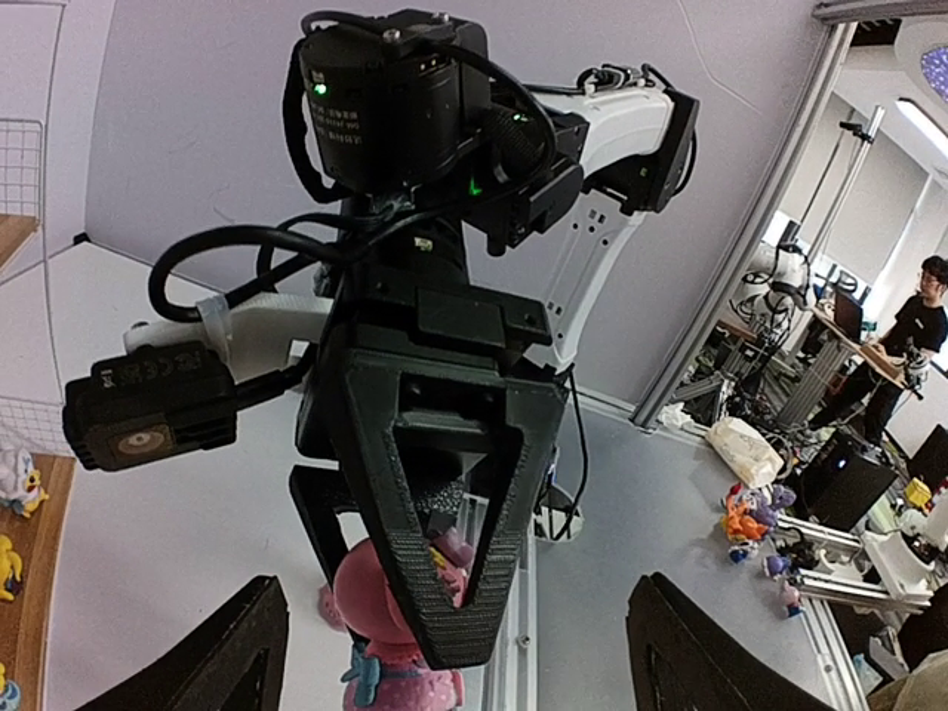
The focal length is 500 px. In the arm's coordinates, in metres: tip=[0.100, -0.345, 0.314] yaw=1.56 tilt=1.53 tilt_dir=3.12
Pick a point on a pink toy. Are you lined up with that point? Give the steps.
Pink toy: pixel (390, 677)
Where the gripper would land if lowered vertically: (429, 650)
Offset right in the picture ~ -0.002 m
Offset up in the picture ~ 0.004 m
Picture right, in the arm's axes = (cos(yaw), sin(yaw)) = (cos(1.56), sin(1.56)) = (0.011, 1.000)
Picture up, in the arm's axes = (-sin(yaw), cos(yaw)) = (-1.000, 0.011)
Move = offset right * picture right + offset up * picture up = -0.002 * (0.011, 1.000) + 0.004 * (-1.000, 0.011) = (-0.004, -0.002) m
Goal = tip + move = (0.100, -0.345) + (-0.004, -0.002) = (0.096, -0.347) m
Distance to move = sqrt((-0.004)**2 + (-0.002)**2) = 0.004 m
Lined up (within 0.02 m)? 0.004 < 0.02, so yes
